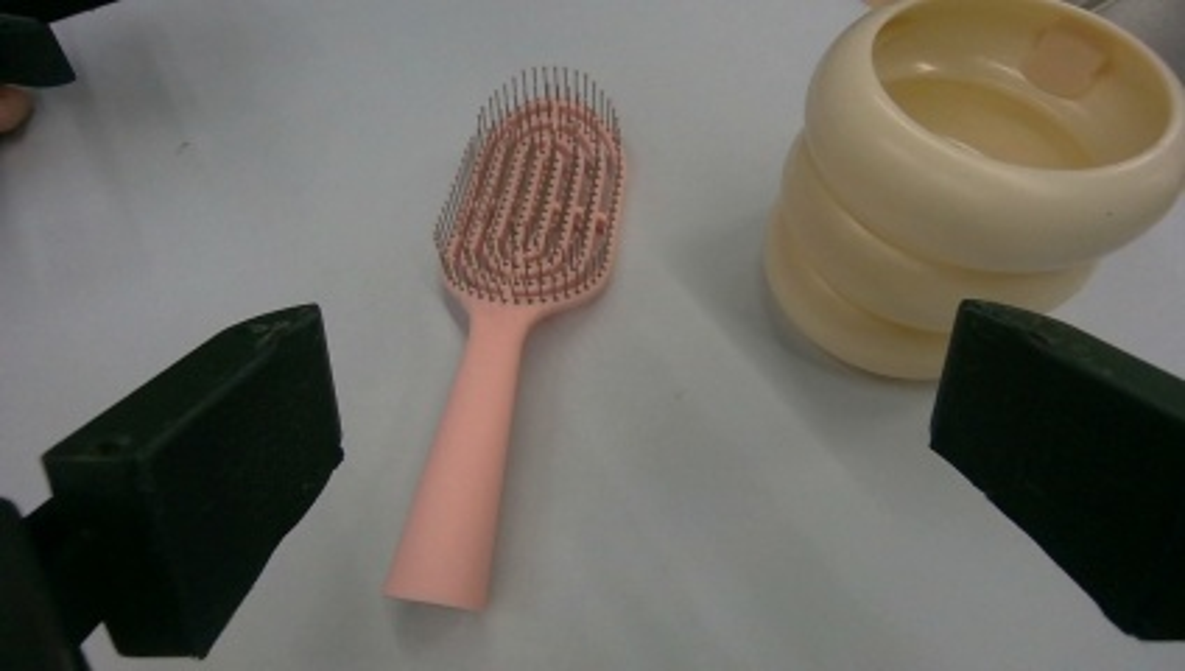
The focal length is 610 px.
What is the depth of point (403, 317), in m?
0.251
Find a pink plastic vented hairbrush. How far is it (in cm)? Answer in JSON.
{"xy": [532, 208], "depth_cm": 26.4}
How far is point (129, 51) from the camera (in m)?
0.347
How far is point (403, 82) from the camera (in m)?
0.329
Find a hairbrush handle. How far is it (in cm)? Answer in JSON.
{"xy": [442, 563], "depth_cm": 17.6}
